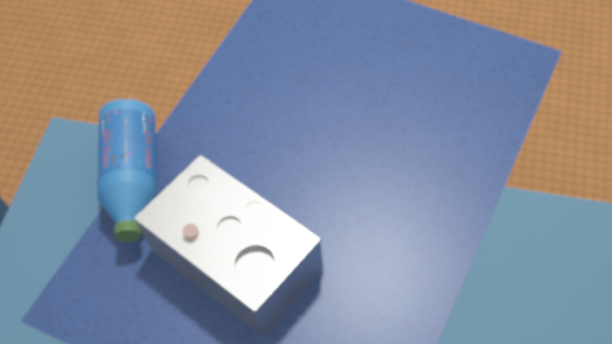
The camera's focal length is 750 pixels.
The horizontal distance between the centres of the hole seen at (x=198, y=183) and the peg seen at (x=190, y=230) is 0.065 m.
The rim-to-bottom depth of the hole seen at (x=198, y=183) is 0.004 m.
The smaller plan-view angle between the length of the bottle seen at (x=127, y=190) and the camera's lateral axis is 83°.
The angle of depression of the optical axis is 57°.
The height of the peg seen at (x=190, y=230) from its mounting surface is 0.008 m.
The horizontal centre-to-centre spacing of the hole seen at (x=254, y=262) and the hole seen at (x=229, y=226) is 0.055 m.
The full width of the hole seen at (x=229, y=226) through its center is 0.028 m.
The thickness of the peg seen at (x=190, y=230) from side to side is 0.017 m.
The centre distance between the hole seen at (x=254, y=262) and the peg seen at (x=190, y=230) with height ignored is 0.081 m.
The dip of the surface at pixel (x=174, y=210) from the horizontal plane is 0°.
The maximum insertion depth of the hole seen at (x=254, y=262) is 0.012 m.
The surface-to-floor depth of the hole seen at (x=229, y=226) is 0.006 m.
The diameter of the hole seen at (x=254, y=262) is 0.046 m.
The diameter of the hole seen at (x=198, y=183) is 0.024 m.
